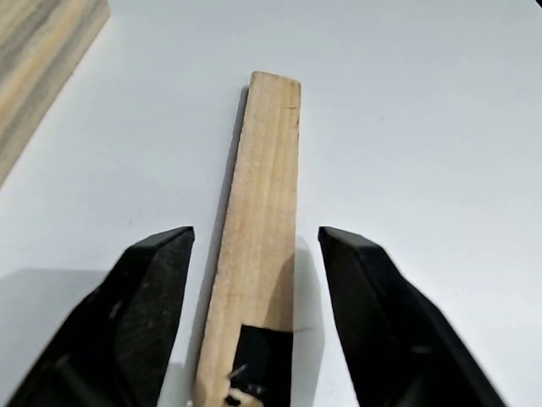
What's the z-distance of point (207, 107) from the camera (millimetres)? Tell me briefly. Depth: 151 mm.
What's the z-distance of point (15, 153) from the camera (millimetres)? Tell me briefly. Depth: 121 mm.
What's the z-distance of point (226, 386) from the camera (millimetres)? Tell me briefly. Depth: 79 mm.
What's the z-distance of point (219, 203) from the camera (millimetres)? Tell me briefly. Depth: 127 mm.
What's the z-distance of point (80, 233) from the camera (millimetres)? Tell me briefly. Depth: 111 mm.
